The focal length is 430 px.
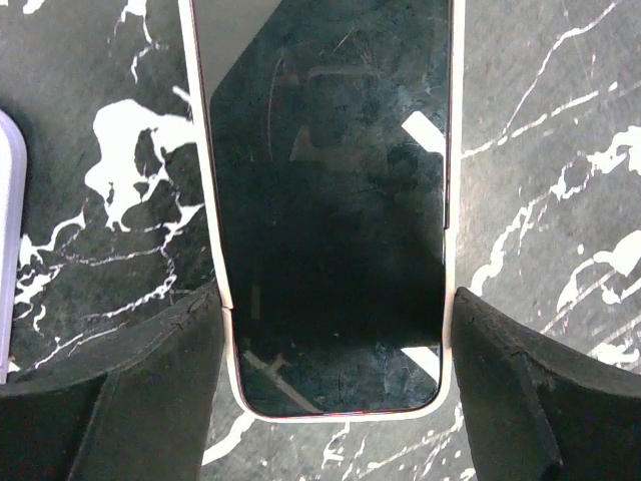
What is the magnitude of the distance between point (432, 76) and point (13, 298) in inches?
5.70

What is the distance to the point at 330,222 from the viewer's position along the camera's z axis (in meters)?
0.126

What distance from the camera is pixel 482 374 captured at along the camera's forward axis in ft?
0.351

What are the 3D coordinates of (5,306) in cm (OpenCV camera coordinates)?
(-9.7, 2.0, 13.8)

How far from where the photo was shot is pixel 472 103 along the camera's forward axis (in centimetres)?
14.2

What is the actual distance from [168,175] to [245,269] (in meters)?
0.039

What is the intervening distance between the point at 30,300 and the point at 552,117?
0.611 feet

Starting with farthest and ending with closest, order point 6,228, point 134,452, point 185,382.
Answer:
point 6,228
point 185,382
point 134,452

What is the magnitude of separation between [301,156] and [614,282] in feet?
0.465

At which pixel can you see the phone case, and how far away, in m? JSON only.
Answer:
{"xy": [6, 200], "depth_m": 0.125}

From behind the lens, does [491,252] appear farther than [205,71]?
Yes

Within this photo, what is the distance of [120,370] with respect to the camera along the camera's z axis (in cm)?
8.0

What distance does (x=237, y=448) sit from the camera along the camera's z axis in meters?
0.173

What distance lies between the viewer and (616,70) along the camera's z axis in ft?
0.472

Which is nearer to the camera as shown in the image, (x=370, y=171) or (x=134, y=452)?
(x=134, y=452)

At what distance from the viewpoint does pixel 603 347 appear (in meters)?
0.180

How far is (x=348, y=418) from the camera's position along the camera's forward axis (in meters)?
0.148

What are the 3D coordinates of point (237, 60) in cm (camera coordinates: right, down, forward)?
(-2.1, -4.7, 11.5)
